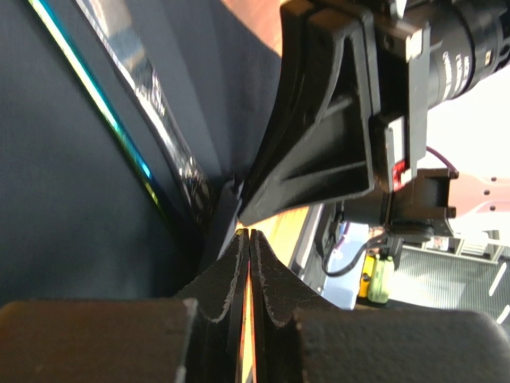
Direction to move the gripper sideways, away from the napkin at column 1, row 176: right.
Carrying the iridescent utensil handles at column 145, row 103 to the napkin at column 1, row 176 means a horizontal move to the left in the frame.
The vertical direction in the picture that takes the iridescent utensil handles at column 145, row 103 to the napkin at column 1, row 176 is down.
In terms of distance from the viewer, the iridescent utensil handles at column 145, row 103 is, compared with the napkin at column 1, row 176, farther.
